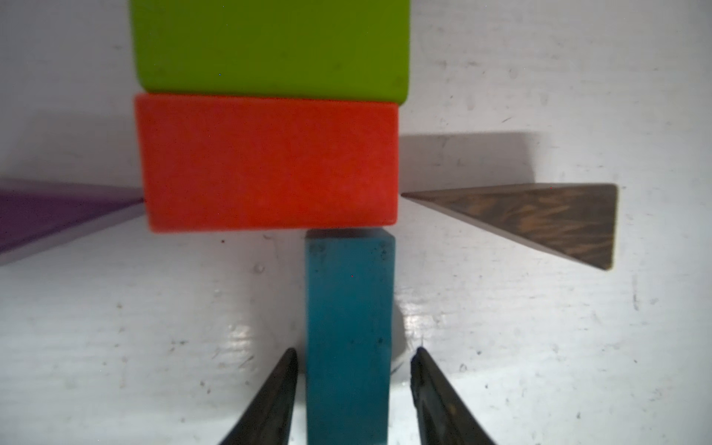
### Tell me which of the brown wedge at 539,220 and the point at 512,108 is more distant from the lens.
point at 512,108

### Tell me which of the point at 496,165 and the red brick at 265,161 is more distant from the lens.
point at 496,165

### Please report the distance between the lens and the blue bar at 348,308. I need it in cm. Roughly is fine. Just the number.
8

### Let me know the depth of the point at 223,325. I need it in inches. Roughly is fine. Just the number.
4

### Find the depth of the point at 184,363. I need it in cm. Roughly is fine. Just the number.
9

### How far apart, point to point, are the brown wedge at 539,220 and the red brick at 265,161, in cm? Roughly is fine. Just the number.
8

